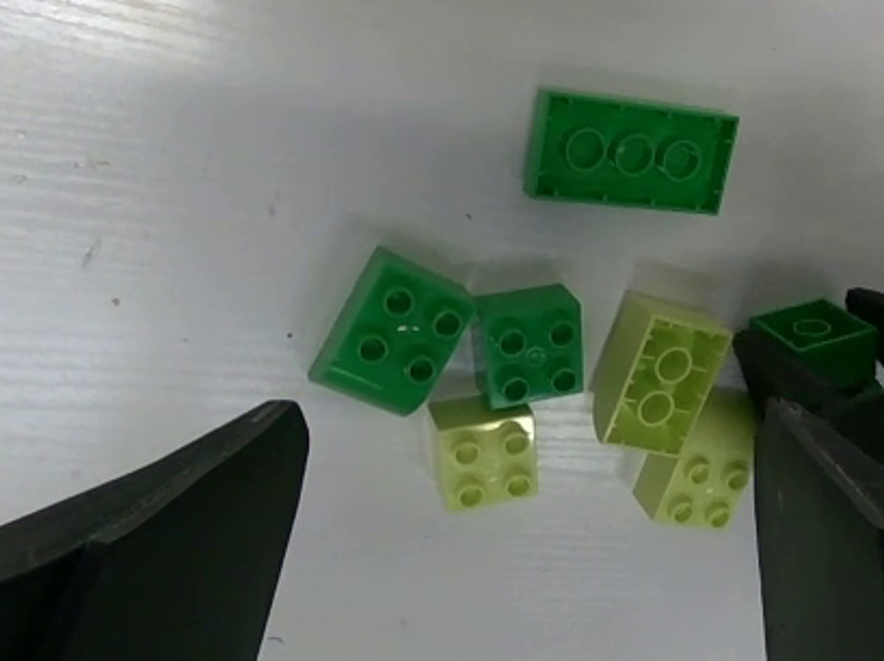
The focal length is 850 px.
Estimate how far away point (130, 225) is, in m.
0.234
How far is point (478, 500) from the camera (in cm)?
27.4
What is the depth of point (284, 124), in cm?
23.6
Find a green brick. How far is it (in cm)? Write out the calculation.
Location: (599, 150)
Edge pixels: (624, 206), (638, 101)
Size in the image = √((638 - 624)² + (206 - 101)²) = 106 px
True size ≈ 3.2 cm
Distance from the camera = focal length · true size / size in the image = 850 · 3.2 / 106 = 25.7 cm
